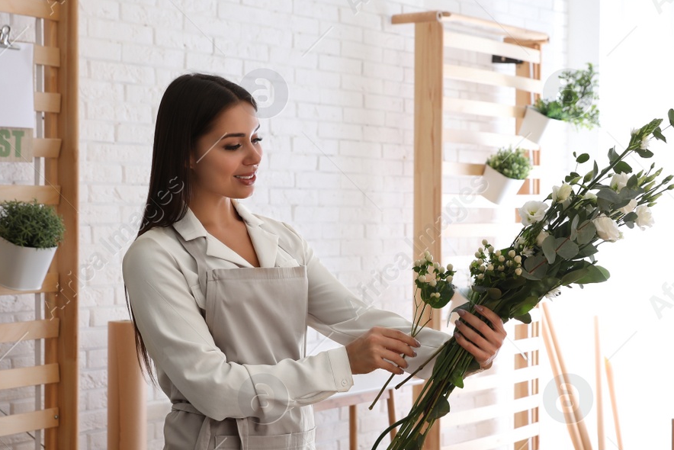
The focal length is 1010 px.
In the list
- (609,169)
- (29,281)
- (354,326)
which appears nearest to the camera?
(609,169)

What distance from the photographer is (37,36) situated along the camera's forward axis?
350 cm

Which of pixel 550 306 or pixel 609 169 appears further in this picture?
pixel 550 306

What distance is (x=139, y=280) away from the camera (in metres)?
2.18

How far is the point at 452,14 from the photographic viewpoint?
15.6 ft

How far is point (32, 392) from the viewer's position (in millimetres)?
3552

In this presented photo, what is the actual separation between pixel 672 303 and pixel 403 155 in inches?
68.1

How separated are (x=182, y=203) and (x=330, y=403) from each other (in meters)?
2.01

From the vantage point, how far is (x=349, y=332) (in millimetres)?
2533

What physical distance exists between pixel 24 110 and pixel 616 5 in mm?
3759

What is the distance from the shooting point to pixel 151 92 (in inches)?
156

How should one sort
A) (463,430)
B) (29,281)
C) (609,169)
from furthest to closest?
(463,430) > (29,281) > (609,169)

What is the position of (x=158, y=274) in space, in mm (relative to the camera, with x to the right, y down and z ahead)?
(-374, 106, 2169)

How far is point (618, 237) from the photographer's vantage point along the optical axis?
6.26ft

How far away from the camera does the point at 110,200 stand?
3.86 metres

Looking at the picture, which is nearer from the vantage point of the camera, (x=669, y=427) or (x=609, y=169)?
(x=609, y=169)

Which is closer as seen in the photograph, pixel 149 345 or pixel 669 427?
pixel 149 345

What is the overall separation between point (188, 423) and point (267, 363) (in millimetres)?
226

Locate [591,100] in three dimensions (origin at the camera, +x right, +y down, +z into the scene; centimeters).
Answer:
(134, -66, 527)

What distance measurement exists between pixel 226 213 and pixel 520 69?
3.39 m

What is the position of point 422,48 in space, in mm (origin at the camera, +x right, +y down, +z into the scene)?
(409, -845, 4842)

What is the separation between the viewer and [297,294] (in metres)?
2.38

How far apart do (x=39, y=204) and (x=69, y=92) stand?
40cm
